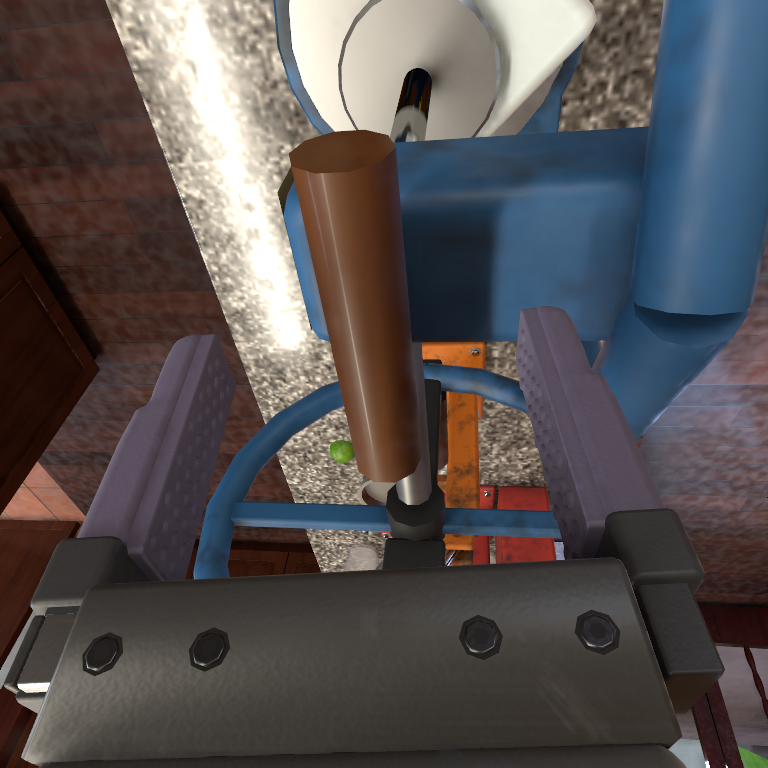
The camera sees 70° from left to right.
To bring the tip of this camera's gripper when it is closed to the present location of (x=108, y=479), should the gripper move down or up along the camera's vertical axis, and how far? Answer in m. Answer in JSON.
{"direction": "down", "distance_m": 0.025}

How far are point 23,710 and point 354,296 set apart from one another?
3155 mm

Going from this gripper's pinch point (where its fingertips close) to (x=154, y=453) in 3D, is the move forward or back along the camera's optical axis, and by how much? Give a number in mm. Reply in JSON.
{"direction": "back", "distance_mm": 30}

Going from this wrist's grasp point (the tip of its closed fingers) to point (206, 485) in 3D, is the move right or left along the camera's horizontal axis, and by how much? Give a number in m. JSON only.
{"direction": "left", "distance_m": 0.033}

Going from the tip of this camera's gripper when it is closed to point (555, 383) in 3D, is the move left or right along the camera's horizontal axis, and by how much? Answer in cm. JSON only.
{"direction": "right", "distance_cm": 3.6}

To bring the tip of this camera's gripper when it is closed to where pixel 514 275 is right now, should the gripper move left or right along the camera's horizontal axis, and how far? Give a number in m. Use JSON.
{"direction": "right", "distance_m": 0.037}

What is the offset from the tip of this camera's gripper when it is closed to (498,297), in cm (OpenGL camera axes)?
(3.4, 1.5, -1.7)

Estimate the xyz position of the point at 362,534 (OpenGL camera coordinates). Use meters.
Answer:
(-0.042, -0.297, -1.086)

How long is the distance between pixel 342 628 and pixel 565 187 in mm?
109

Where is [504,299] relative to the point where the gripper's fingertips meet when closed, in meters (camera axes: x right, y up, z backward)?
(0.036, 0.014, -0.018)

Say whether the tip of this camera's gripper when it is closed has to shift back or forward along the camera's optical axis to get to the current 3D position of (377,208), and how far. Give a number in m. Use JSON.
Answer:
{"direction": "back", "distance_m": 0.029}

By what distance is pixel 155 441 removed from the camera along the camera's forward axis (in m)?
0.102

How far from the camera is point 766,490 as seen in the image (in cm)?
226.8

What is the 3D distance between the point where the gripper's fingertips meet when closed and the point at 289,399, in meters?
0.713

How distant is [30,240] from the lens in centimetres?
176.6

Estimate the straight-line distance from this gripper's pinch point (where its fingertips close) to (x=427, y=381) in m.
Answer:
0.200

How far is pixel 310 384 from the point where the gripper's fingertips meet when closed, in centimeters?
67.9

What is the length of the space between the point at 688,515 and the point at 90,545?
2.799m

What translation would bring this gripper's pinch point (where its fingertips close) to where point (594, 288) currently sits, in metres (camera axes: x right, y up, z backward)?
(0.058, 0.016, -0.012)

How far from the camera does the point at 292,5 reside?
32.9 cm
